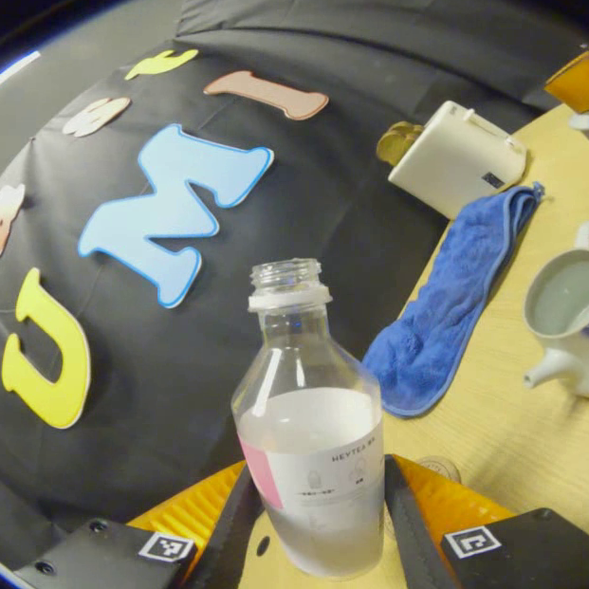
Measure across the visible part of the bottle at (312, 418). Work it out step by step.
Physical size ≈ 5.4 cm
Edge pixels: (237, 426), (382, 412)
Apparent size = √((382 − 237)² + (426 − 412)²) = 146 px
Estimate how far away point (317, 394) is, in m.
0.100
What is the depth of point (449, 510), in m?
0.080
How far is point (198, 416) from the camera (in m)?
0.563
